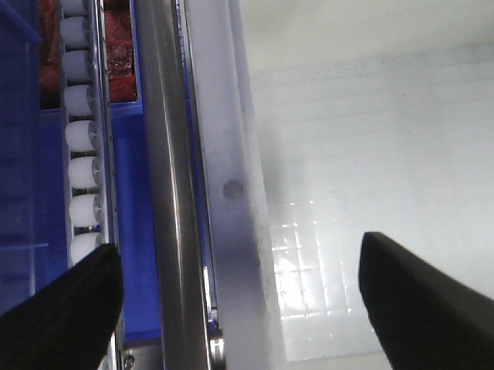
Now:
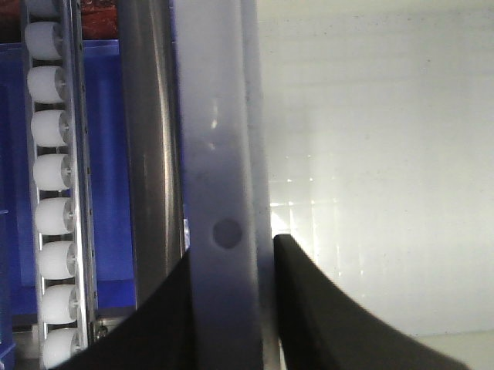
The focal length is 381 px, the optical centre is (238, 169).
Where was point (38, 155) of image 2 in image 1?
[74, 196]
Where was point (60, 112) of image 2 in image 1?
[92, 158]
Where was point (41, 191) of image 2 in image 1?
[75, 228]
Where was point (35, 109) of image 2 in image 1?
[71, 157]
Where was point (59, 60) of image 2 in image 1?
[91, 115]
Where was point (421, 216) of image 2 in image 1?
[413, 229]
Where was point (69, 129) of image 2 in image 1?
[100, 171]
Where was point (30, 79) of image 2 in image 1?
[67, 132]
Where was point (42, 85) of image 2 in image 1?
[77, 136]
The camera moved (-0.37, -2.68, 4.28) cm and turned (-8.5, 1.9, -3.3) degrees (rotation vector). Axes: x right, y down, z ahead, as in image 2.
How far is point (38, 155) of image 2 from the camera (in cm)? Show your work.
Same point in image 1: (74, 196)
Lens distortion: small
With the camera's turn undone = (74, 196) rotated by (8.5, -1.9, 3.3) degrees = (59, 129)
Disparity in y = 129 - 155 = -26 px
Pixels from centre = 129 - 169 = -40 px
Depth = (focal length × move down - pixels from centre × move ahead) / disparity = (381 × (-2.68) - (-40) × 4.28) / (-26) = (-1021.08 - (-171.2)) / (-26) = -849.88 / (-26) = 32.7 cm
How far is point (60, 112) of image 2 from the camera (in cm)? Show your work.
Same point in image 1: (92, 158)
Lens distortion: small
With the camera's turn undone = (92, 158) rotated by (8.5, -1.9, 3.3) degrees = (77, 91)
Disparity in y = 91 - 112 = -21 px
Pixels from centre = 91 - 169 = -78 px
Depth = (focal length × move down - pixels from centre × move ahead) / disparity = (381 × (-2.68) - (-78) × 4.28) / (-21) = (-1021.08 - (-333.84)) / (-21) = -687.24 / (-21) = 32.7 cm
